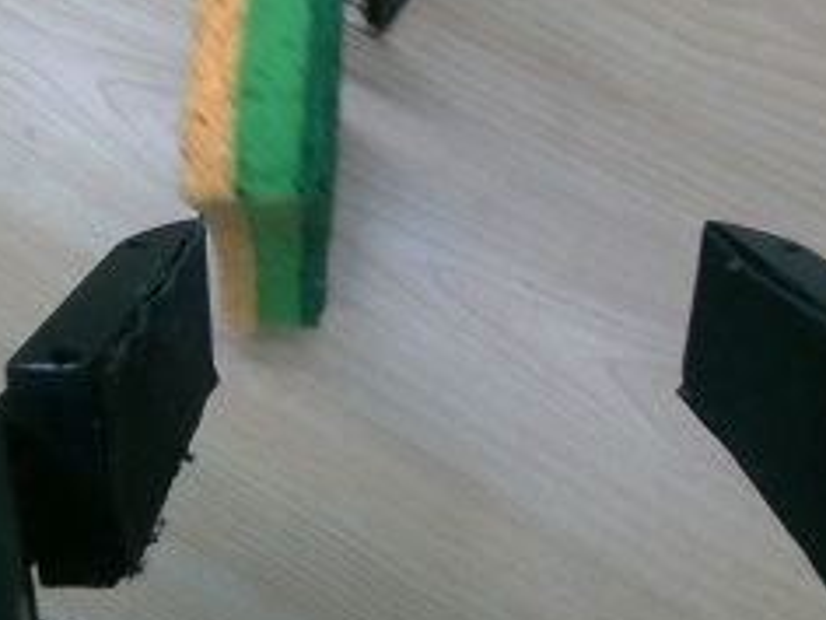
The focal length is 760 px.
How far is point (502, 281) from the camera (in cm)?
22.6
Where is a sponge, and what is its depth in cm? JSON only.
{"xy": [267, 15], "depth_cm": 13.4}
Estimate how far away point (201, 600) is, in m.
0.200
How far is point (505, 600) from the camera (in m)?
0.203
